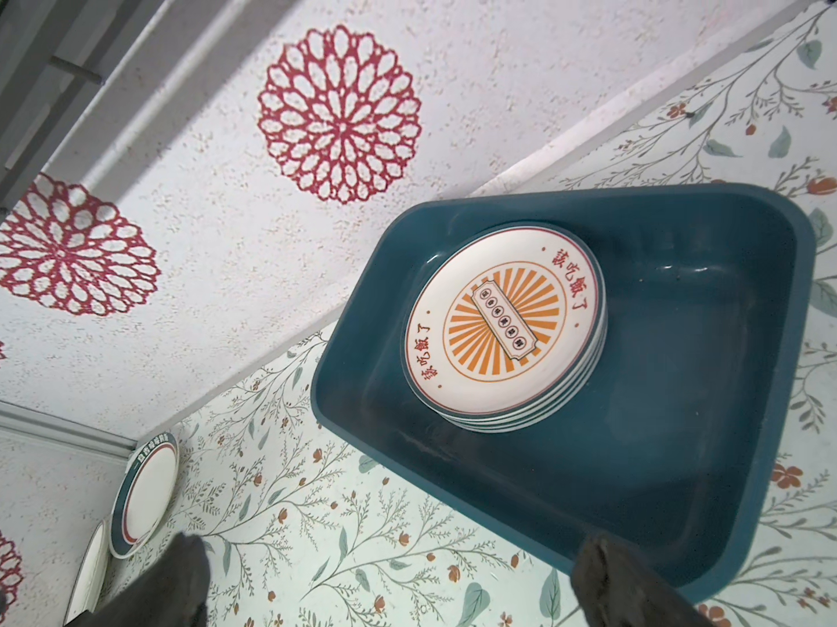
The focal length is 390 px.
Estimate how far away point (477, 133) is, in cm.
44.3
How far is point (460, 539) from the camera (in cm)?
32.5
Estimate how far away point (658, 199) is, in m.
0.277
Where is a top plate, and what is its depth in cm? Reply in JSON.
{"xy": [500, 329], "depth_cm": 33.1}
